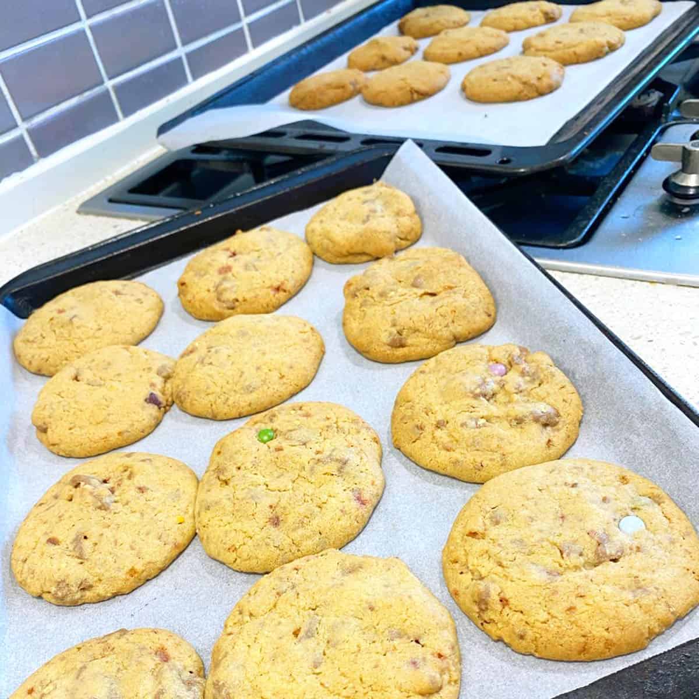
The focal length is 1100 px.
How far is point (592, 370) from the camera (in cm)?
45.6
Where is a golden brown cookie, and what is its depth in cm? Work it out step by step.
Position in the image: (289, 486)
Edges: (200, 541), (375, 433)
Apparent size = √((375 − 200)² + (541 − 433)²) = 206 px
Physical size ≈ 8.5 cm
Depth = focal length × physical size ÷ apparent size = 1100 × 8.5 ÷ 206 = 45.4 cm
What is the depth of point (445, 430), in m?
0.456
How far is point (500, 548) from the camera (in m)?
0.405
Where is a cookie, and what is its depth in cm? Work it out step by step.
Position in the image: (486, 412)
Edges: (391, 422), (579, 402)
Apparent size = √((579 − 391)² + (422 − 402)²) = 189 px
Physical size ≈ 7.9 cm
Depth = focal length × physical size ÷ apparent size = 1100 × 7.9 ÷ 189 = 46.0 cm
